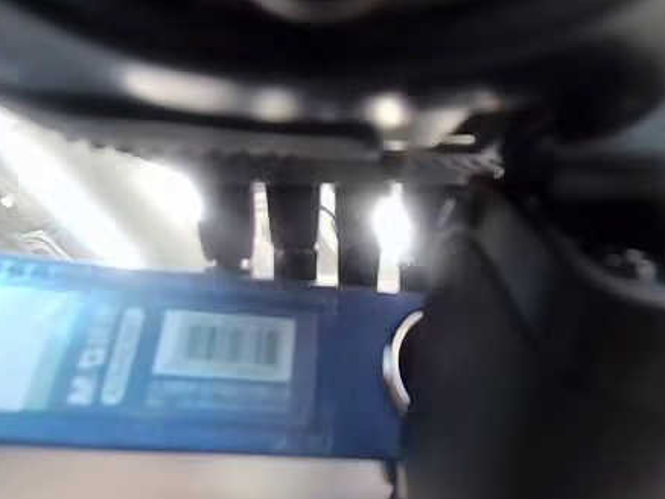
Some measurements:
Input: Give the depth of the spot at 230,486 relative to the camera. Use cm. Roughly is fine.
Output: about 9 centimeters
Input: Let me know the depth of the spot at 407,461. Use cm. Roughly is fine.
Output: about 7 centimeters
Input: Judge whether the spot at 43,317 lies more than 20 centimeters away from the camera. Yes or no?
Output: no
